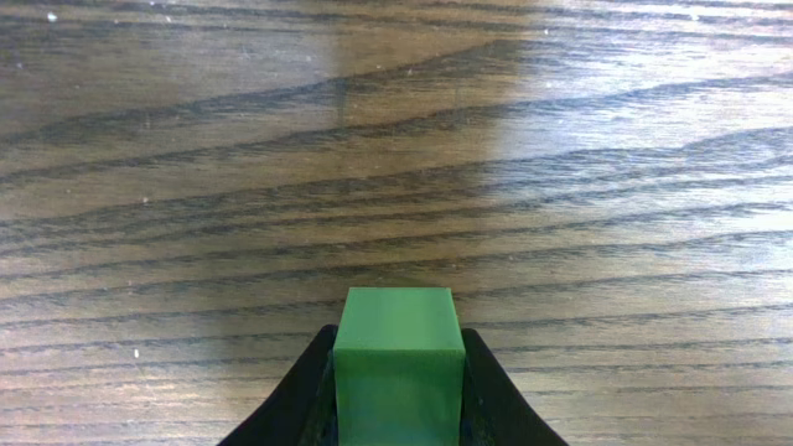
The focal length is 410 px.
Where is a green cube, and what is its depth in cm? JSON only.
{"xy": [398, 347], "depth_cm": 7.7}
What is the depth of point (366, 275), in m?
0.103
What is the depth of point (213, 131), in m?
0.093
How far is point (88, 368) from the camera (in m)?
0.114
